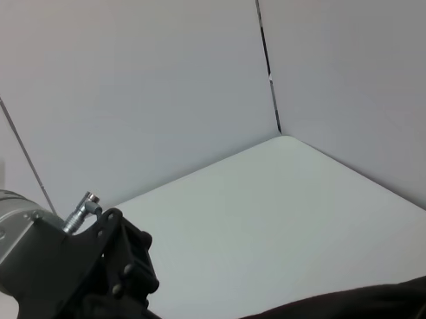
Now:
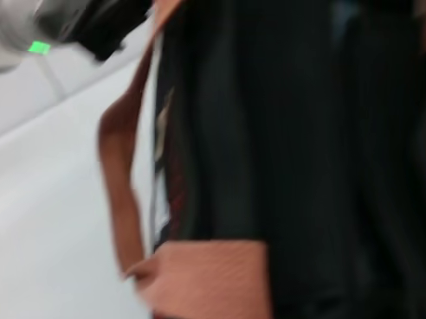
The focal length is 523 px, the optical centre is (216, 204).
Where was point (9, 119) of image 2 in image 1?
out of view
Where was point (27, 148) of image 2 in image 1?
hidden
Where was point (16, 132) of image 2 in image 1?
hidden
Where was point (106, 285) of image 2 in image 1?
out of view
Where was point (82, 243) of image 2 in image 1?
out of view
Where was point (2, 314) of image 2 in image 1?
out of view
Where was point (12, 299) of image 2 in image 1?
out of view
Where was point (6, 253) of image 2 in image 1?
out of view
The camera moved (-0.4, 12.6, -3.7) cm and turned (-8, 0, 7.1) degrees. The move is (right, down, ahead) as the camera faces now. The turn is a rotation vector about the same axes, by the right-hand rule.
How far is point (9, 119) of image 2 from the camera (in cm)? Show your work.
Match in image 1: out of view, so can't triangulate
Estimated depth ≈ 82.4 cm
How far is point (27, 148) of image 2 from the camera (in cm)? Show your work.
Match in image 1: hidden, so can't triangulate
Estimated depth ≈ 75.9 cm
